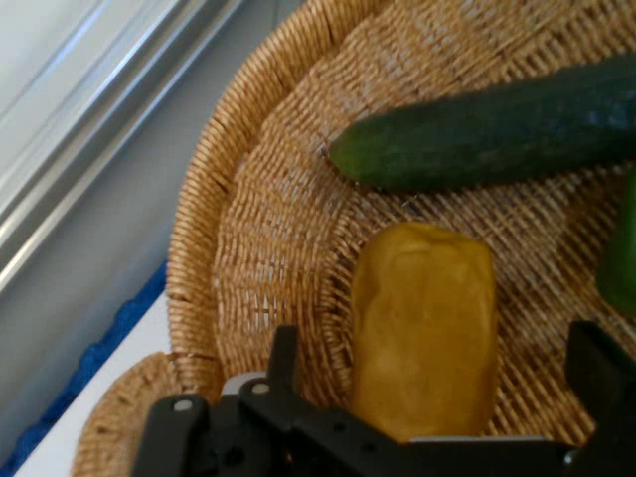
The scene depth at the spot at pixel (207, 225) is 235 mm.
Checking the spot at pixel (617, 121) against the spot at pixel (266, 300), the one with less depth is the spot at pixel (617, 121).
The spot at pixel (227, 359) is at a depth of 234 mm.
Of the pair the spot at pixel (51, 19) and the spot at pixel (350, 237), the one farther out is the spot at pixel (51, 19).
The spot at pixel (267, 113) is at a depth of 246 mm.
Between the spot at pixel (617, 121) and the spot at pixel (266, 300), the distance is 153 mm.
